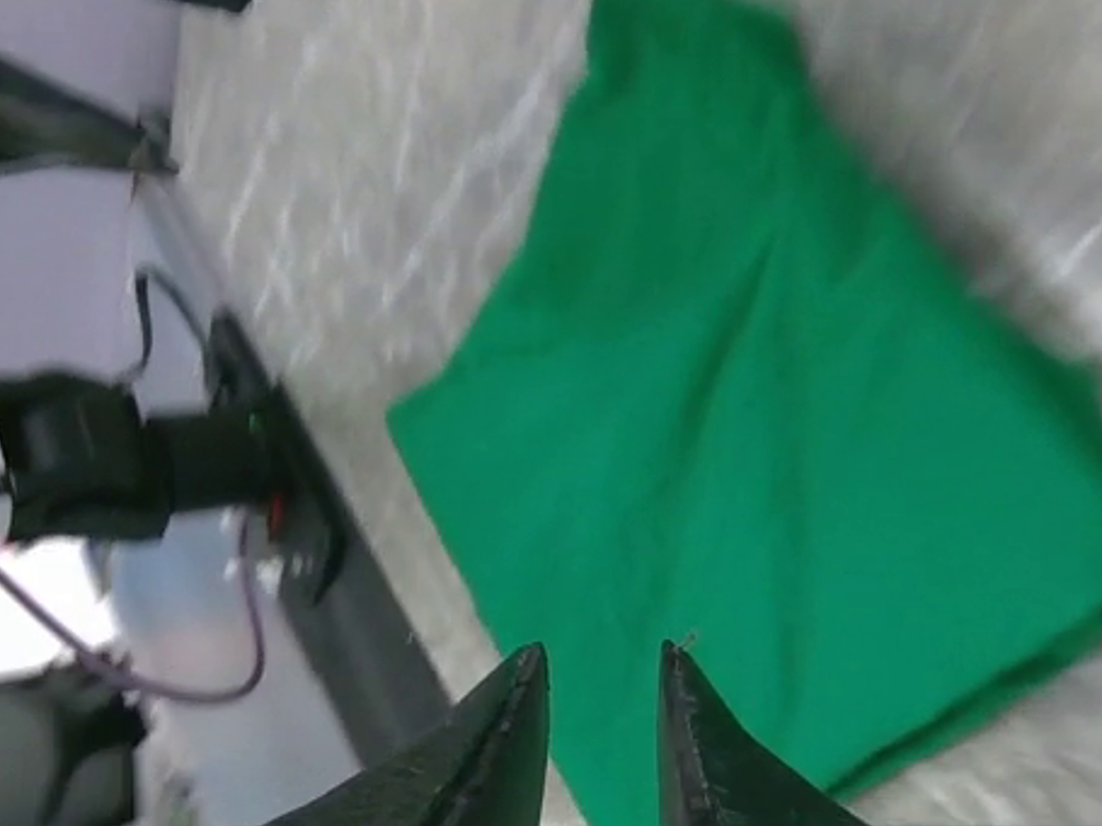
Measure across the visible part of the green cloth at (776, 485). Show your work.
Physical span ≈ 21.5 cm
Edge pixels: (571, 99), (920, 756)
Span in pixels = √((920 − 571)² + (756 − 99)²) = 744 px
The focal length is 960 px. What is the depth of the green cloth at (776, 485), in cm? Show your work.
Depth = focal length × physical span / span in pixels = 960 × 21.5 / 744 = 27.7 cm
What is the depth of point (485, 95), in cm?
36.1
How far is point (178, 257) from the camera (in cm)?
66.7
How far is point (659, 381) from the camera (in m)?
0.272
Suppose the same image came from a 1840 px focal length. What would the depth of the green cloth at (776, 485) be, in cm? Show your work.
Depth = focal length × physical span / span in pixels = 1840 × 21.5 / 744 = 53.2 cm
